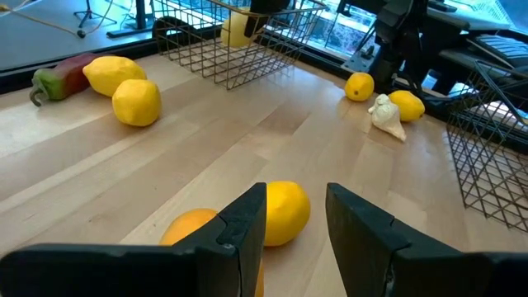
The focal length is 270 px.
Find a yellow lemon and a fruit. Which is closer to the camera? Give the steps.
Yellow lemon: pixel (360, 82), depth: about 47.6 cm
Fruit: pixel (136, 100), depth: about 28.6 cm
Comparison: 28.6 < 47.6
Answer: fruit
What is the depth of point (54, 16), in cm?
251.0
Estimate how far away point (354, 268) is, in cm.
7.7
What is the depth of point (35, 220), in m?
0.198
